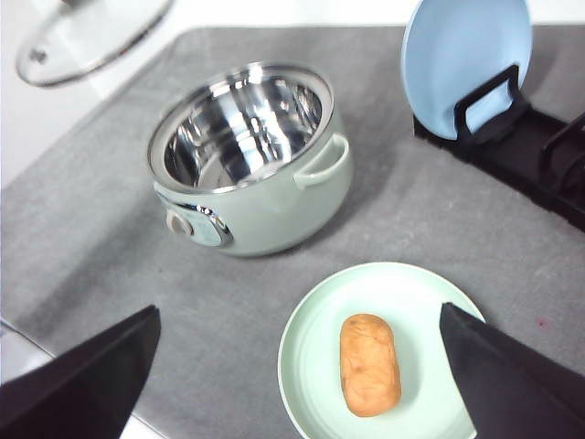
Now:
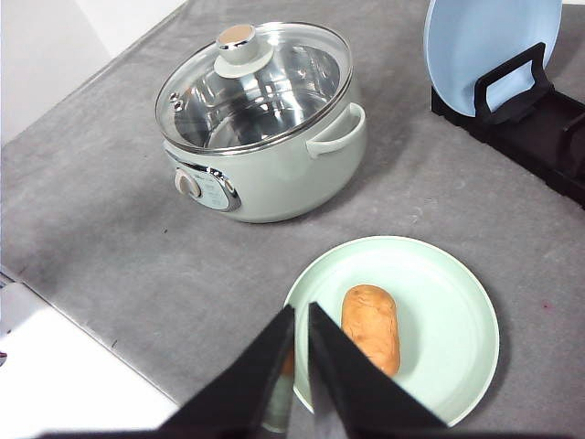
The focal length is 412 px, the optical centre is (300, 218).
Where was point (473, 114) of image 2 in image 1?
[454, 137]
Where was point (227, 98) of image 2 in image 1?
[213, 135]
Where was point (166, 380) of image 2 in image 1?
[167, 425]
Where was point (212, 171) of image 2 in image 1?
[202, 209]
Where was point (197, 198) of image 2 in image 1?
[190, 236]
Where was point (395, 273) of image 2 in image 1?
[390, 299]
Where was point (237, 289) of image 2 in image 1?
[234, 325]
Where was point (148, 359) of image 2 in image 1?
[148, 404]
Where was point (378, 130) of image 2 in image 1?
[365, 156]
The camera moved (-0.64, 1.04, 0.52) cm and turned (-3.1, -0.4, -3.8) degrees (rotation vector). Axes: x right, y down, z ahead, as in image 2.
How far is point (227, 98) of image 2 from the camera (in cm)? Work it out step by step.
In image 1: (213, 135)
Lens distortion: small
Corrected for the turn = (213, 135) rotated by (3.1, 0.4, 3.8) degrees = (221, 106)
Parallax in y = 106 - 98 = 8 px, too small to triangulate
Depth ≈ 53.6 cm
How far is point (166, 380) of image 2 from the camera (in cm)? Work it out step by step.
In image 1: (167, 425)
Lens distortion: small
Corrected for the turn = (167, 425) rotated by (3.1, 0.4, 3.8) degrees = (161, 389)
Parallax in y = 389 - 380 = 9 px, too small to triangulate
Depth ≈ 43.1 cm
